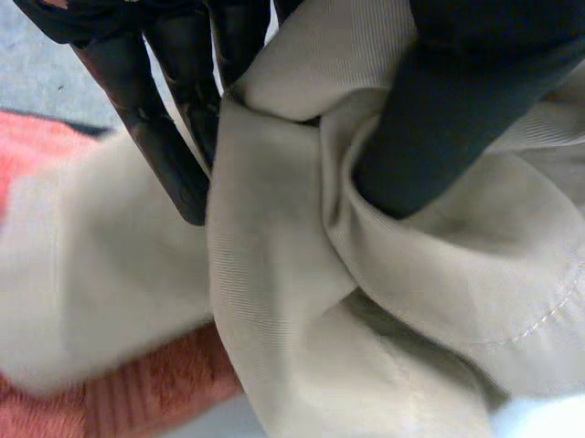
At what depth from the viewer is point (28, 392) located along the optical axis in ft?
0.520

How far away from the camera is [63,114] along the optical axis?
51.6 centimetres

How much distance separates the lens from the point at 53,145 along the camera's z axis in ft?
0.837

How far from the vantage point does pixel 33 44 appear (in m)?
0.469

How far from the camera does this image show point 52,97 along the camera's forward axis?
0.502 metres

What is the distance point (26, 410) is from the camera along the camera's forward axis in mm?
155
